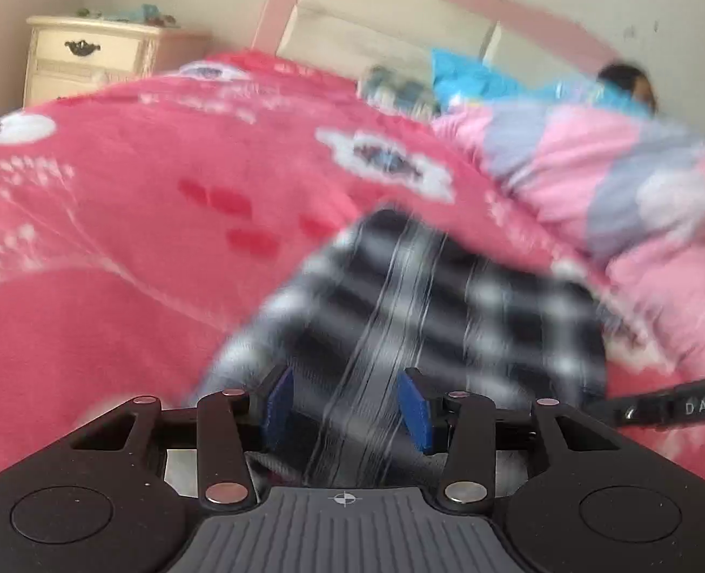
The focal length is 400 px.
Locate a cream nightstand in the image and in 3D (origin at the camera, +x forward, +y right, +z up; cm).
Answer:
(92, 54), at (82.7, -73.7, 65.4)

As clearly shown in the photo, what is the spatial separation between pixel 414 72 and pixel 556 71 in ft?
1.613

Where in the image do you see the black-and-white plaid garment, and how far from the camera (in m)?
(415, 298), 0.263 m

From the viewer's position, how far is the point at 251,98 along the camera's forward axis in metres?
0.648

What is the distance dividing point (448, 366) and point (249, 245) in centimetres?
17.2

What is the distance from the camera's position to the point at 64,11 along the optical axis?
3.163 feet

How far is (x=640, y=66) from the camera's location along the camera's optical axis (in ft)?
3.456

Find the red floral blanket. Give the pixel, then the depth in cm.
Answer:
[92,227], 23.4 cm

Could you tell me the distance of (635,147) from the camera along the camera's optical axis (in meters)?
0.476

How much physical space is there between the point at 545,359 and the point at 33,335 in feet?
0.994

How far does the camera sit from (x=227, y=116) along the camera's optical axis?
0.521 metres

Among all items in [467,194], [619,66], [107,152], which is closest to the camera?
[107,152]

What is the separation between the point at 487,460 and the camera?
2.75 inches

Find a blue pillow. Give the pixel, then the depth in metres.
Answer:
(475, 77), 0.779 metres

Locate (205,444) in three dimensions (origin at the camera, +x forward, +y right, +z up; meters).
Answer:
(0.075, -0.030, -0.032)

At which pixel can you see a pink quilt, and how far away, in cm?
(615, 179), 49.7 cm

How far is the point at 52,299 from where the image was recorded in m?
0.175

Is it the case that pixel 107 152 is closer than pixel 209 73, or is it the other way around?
pixel 107 152

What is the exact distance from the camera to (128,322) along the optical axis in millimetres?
191

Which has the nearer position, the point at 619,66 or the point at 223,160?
the point at 223,160

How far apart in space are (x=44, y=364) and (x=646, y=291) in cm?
65.2

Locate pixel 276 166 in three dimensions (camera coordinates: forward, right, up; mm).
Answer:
(436, -86, 135)
